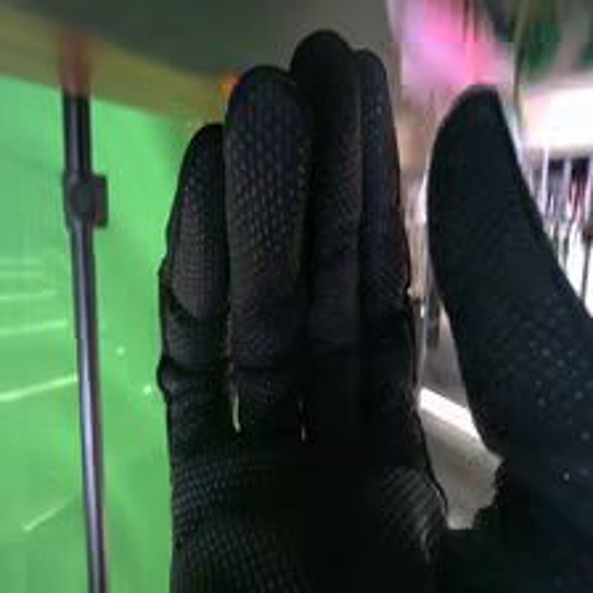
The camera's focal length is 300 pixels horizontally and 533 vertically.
Which is further off, the surface at <141, 546> or the surface at <35, 183>?
I think the surface at <141, 546>.
